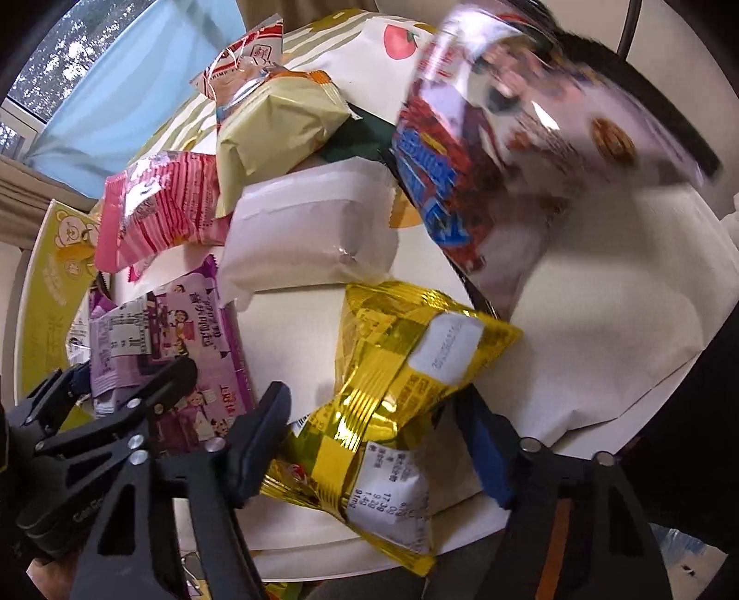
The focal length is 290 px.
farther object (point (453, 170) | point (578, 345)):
point (578, 345)
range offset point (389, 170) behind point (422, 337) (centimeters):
4.9
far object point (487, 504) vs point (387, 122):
point (387, 122)
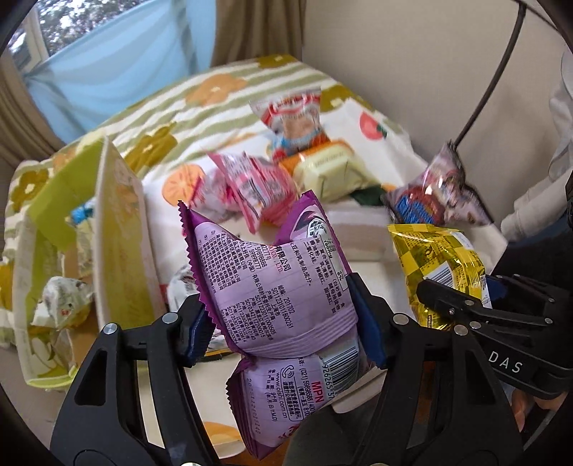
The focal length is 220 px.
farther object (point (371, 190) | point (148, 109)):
point (148, 109)
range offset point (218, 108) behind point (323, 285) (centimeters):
71.3
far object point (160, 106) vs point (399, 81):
point (160, 106)
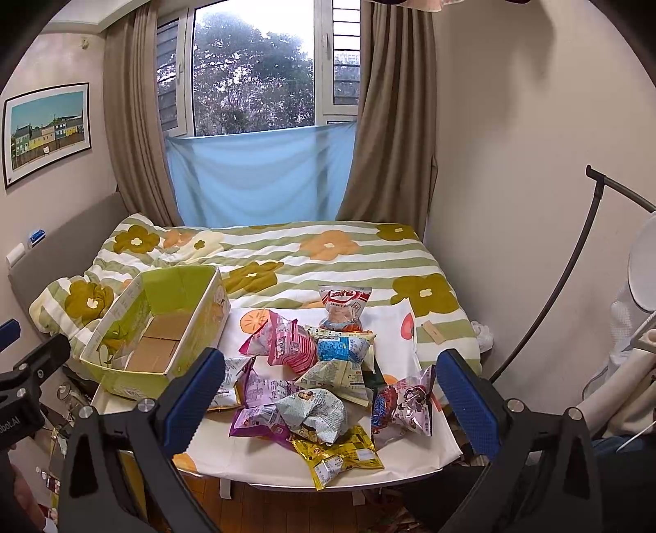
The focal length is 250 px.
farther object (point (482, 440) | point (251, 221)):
point (251, 221)
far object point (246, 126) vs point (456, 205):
point (246, 126)
